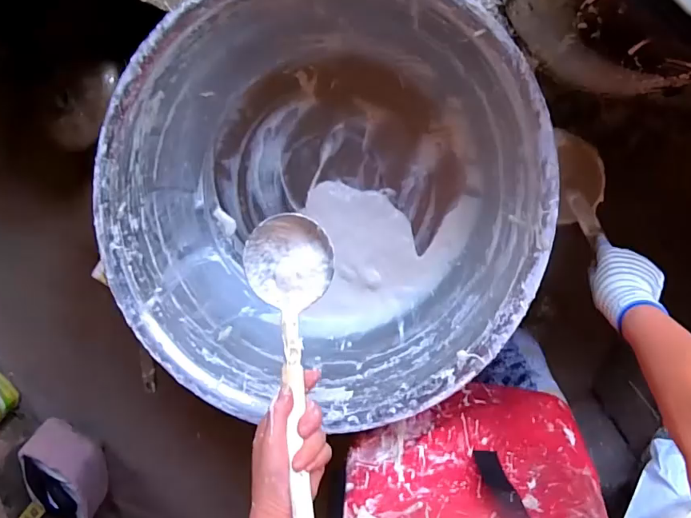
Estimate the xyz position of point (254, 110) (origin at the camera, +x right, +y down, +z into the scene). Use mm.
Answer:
(-136, -199, 653)

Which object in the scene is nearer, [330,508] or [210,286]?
[330,508]

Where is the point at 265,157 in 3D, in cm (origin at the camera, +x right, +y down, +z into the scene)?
(-11.8, -13.8, 67.2)

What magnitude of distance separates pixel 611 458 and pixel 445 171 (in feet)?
2.613

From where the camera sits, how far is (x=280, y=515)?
399mm

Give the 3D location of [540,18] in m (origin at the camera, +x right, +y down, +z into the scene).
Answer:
(0.226, -0.322, 0.550)

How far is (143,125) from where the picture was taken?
0.554m

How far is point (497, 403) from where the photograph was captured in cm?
64.2

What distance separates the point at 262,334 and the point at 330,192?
0.694 ft

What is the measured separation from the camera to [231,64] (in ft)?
1.976

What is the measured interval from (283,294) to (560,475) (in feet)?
1.254

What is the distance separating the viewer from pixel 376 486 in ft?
1.769

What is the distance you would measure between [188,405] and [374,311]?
3.411ft

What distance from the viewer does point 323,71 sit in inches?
24.89

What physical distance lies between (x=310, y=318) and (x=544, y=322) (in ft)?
2.359

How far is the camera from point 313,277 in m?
0.504

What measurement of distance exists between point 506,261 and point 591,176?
265 millimetres

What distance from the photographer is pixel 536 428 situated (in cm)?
60.4

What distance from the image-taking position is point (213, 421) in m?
1.402
